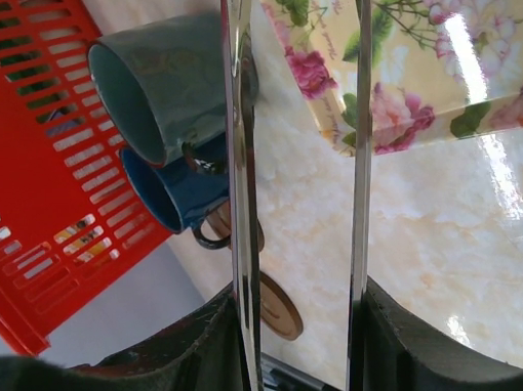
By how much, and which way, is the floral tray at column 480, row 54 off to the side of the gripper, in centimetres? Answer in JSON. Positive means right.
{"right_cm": 8}
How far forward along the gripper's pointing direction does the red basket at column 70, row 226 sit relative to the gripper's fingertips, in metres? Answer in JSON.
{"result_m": 0.18}
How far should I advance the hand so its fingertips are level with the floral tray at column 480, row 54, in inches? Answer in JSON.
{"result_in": 3}
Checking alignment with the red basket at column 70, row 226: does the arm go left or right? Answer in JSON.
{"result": "left"}
